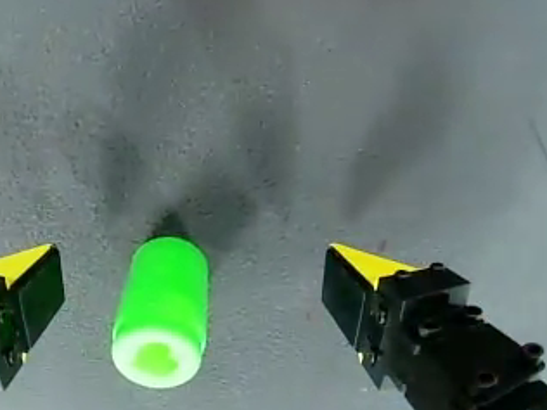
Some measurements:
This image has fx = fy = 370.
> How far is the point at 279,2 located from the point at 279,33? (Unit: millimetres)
11mm
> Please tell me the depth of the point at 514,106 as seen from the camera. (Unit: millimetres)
138mm
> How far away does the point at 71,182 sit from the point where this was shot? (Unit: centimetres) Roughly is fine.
11cm
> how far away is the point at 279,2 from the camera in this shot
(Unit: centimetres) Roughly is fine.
11cm
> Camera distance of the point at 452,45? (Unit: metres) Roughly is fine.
0.13m
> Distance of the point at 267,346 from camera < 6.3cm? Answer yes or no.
no
